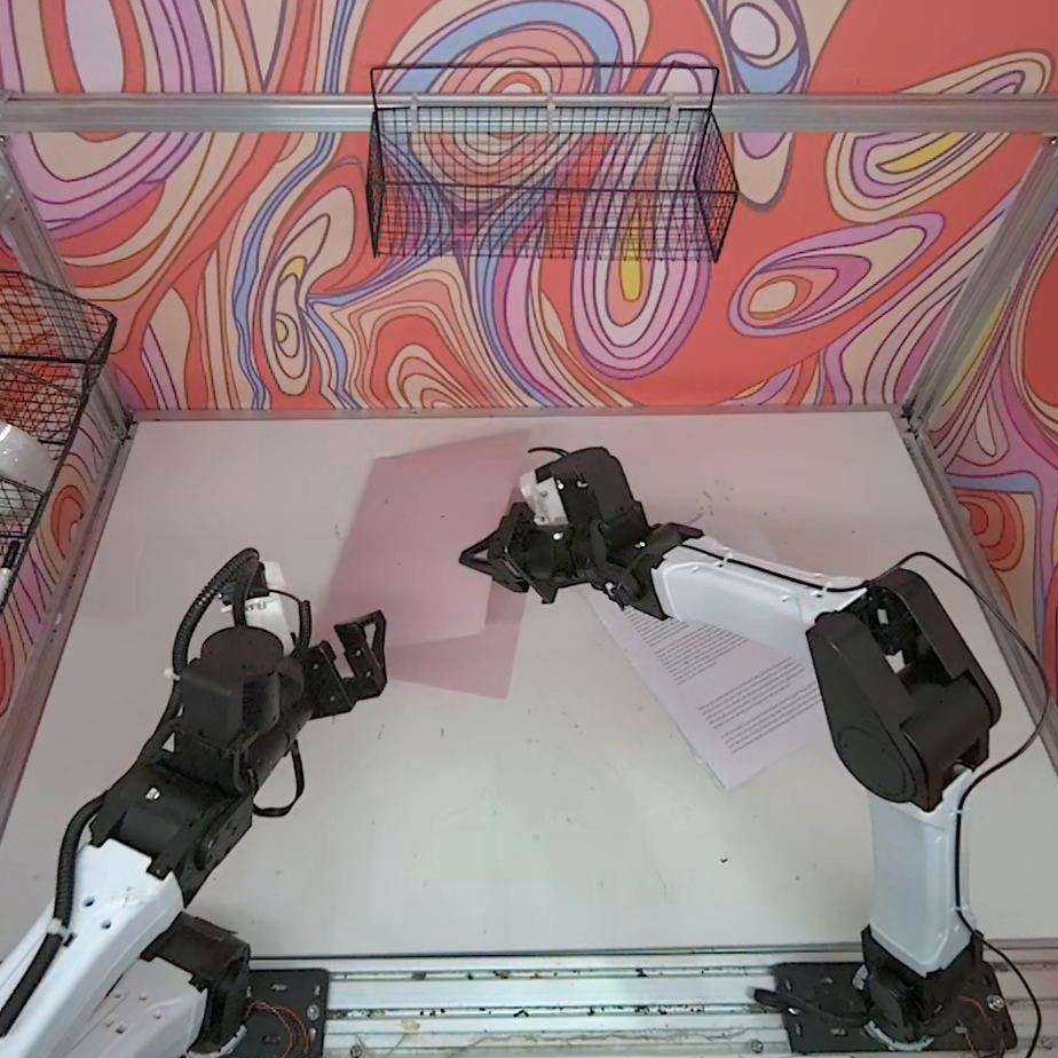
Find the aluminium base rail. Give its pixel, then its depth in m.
(670, 1040), 0.735 m
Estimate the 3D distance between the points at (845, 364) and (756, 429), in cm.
15.6
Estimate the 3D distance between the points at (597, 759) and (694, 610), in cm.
28.7
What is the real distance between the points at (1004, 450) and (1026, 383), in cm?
9.2
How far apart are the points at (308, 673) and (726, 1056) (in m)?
0.49
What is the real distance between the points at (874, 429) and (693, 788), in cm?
65.9
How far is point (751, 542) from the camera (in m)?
1.09
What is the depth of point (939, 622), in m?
0.55
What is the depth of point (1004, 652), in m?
1.00
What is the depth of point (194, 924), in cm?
68.2
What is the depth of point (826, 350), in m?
1.22
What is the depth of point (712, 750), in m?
0.91
